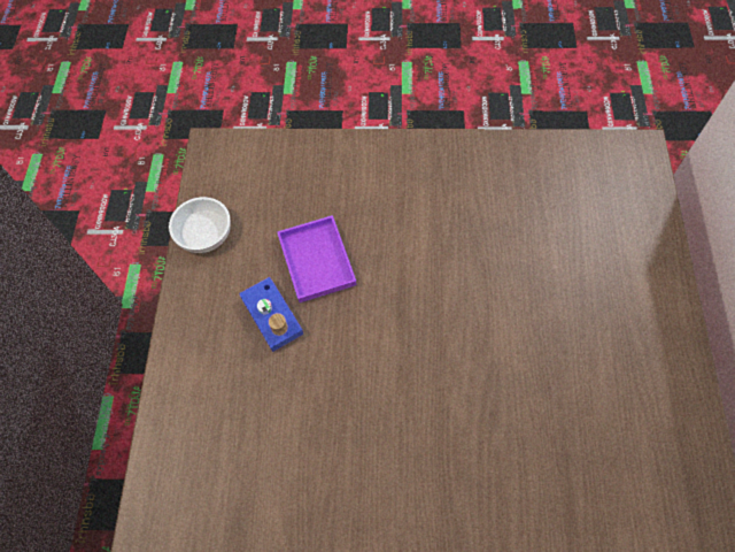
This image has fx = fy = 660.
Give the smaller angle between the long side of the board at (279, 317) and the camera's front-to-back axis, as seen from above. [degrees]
Approx. 28 degrees
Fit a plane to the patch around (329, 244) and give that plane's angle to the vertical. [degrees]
Approx. 90 degrees
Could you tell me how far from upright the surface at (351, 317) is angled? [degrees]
Approx. 90 degrees
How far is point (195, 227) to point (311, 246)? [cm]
Approx. 15.0 cm
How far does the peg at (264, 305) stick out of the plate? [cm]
Approx. 0.8 cm
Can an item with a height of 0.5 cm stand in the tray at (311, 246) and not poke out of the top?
Yes
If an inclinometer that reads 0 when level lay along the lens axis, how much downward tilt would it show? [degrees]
Approx. 63 degrees
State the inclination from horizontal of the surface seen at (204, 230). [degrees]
Approx. 0 degrees
